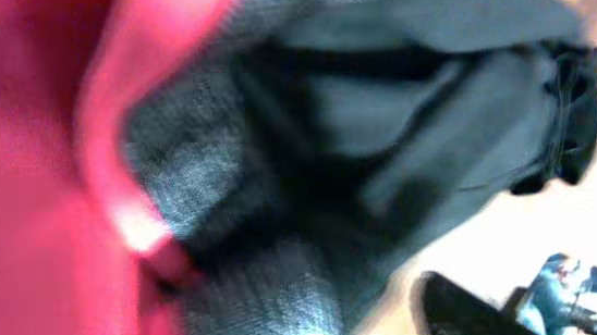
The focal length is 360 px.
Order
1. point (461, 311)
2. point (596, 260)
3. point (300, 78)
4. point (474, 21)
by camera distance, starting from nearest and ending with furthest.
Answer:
1. point (461, 311)
2. point (300, 78)
3. point (474, 21)
4. point (596, 260)

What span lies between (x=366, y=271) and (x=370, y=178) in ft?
0.105

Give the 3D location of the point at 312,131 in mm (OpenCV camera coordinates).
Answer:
(4, -11, 107)

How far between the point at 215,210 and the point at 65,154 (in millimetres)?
35

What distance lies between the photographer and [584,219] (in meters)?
0.813

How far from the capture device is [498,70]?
17.1 cm

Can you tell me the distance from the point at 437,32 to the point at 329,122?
6.3cm

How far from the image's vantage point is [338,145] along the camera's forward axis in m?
0.110

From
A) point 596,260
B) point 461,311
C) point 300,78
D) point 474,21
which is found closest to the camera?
point 461,311

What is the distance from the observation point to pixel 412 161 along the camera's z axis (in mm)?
132

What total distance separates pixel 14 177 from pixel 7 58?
0.073 ft

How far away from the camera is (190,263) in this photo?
8.6 centimetres

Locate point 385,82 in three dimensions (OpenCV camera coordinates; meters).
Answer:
(0.029, -0.029, 0.120)

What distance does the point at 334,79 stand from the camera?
10.9 cm

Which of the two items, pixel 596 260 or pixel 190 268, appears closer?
pixel 190 268

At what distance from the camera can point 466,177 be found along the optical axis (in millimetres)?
168

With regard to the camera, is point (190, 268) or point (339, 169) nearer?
point (190, 268)

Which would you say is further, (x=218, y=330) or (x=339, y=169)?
(x=339, y=169)

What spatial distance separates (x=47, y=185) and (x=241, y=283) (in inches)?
1.80

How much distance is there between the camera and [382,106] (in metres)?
0.118

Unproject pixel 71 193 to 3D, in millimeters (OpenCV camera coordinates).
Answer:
(-48, 5, 72)

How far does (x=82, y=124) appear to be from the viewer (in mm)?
70

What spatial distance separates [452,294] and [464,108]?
98mm
